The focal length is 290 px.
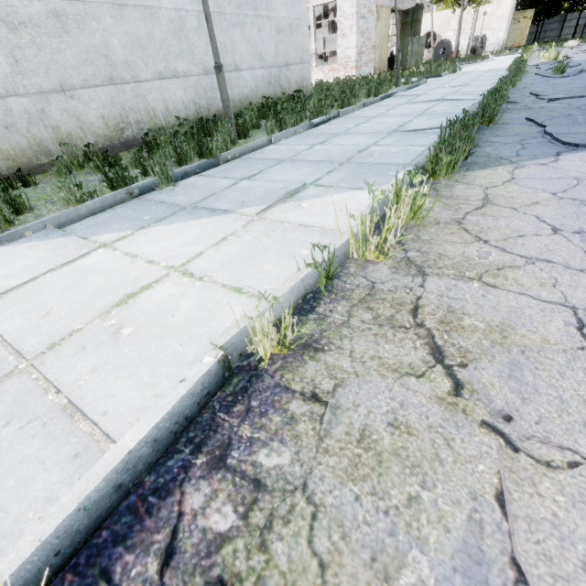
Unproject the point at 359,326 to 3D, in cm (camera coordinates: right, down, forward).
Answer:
(34, 17, 152)

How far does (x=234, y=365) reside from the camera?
55.1 inches

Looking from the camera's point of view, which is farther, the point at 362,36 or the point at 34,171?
the point at 362,36

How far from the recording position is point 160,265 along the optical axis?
2.27m

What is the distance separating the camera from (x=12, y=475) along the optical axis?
43.1 inches

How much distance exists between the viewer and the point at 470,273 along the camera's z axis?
1.77 m

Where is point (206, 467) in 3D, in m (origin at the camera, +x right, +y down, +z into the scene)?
(-0.31, 0.62, 1.04)

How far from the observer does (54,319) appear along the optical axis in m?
1.86

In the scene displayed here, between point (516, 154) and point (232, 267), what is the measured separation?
3736 millimetres

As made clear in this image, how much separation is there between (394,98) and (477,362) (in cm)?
1123

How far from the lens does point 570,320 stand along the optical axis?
140cm

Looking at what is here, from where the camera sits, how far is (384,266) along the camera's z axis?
75.8 inches

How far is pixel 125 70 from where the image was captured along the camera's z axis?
6617mm

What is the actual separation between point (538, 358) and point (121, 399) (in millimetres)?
1770

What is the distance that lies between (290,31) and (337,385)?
1366cm

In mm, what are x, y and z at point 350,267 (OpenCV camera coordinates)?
(383, -169, 1961)

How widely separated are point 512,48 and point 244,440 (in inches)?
2617

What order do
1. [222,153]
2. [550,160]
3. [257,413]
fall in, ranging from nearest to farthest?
[257,413], [550,160], [222,153]

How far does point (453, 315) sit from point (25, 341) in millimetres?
2414

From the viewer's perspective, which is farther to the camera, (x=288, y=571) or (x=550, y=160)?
(x=550, y=160)

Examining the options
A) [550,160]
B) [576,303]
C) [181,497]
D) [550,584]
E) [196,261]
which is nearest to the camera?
[550,584]

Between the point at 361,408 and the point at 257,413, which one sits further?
the point at 257,413

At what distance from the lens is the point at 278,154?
16.2 feet
